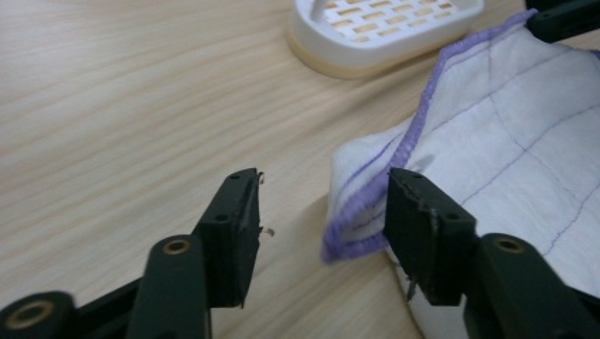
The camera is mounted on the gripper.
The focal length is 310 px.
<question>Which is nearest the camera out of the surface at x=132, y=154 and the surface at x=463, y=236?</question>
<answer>The surface at x=463, y=236.</answer>
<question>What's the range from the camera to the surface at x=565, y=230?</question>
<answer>6.7 in.</answer>
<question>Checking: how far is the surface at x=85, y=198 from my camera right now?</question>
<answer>4.9 in.</answer>
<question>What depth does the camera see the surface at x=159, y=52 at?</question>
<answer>6.7 in.</answer>
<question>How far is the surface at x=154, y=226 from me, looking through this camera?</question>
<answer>5.0 in.</answer>
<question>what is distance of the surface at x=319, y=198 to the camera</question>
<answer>5.9 in.</answer>
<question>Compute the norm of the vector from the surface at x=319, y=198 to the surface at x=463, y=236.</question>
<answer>3.4 in.</answer>
